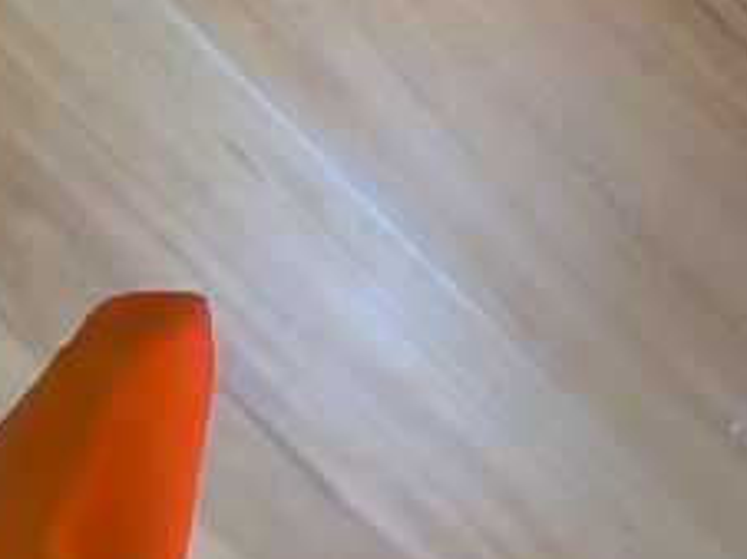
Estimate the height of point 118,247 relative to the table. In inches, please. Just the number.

0.0

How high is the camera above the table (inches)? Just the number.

13.2

